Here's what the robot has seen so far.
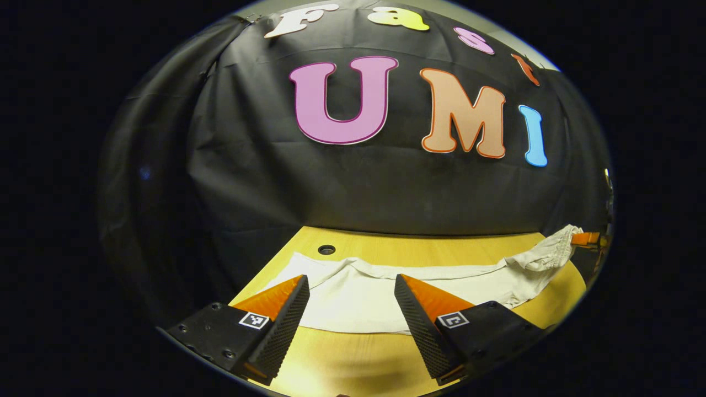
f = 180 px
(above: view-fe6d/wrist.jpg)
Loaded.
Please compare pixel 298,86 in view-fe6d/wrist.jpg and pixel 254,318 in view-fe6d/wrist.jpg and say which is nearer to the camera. pixel 254,318 in view-fe6d/wrist.jpg
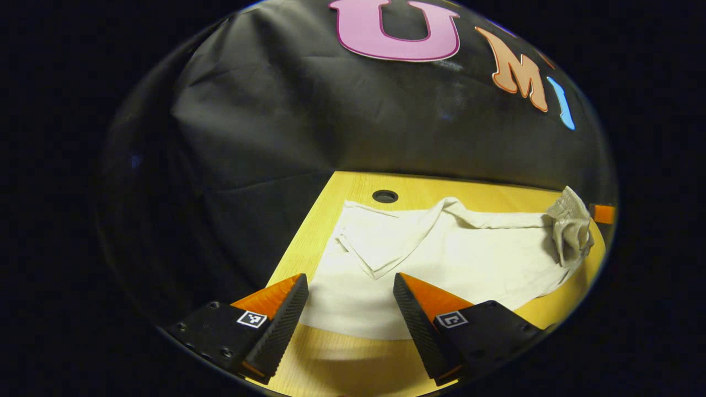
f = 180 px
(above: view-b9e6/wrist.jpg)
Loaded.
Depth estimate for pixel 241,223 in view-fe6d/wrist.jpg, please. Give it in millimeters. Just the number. 555
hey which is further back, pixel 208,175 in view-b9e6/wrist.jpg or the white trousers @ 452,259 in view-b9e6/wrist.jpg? pixel 208,175 in view-b9e6/wrist.jpg
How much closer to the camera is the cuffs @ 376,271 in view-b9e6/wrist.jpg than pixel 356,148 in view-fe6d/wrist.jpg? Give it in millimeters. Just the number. 275
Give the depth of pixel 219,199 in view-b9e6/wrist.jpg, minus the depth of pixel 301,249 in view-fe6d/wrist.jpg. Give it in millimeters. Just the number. -135
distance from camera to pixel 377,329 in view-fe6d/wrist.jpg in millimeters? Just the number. 245
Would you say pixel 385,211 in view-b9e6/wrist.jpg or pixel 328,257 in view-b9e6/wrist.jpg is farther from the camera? pixel 385,211 in view-b9e6/wrist.jpg
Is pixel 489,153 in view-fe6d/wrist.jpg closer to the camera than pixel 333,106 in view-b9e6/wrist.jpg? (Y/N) N.
